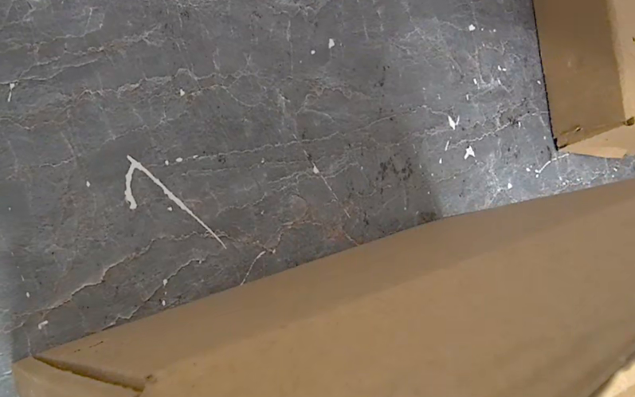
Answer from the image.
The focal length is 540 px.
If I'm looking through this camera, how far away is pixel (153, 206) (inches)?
10.3 in.
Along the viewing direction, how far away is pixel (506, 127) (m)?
0.450 m.
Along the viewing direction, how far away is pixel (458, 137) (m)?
0.414 m.
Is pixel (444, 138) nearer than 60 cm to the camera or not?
Yes.
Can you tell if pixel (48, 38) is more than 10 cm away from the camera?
Yes.
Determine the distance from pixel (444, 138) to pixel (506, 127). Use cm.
6.9 cm.
